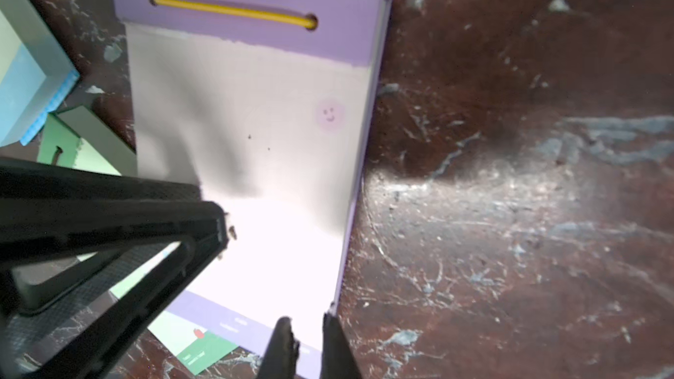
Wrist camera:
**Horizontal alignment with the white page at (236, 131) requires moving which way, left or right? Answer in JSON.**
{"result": "left"}

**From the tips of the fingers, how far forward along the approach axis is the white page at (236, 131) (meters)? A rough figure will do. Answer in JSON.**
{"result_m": 0.04}

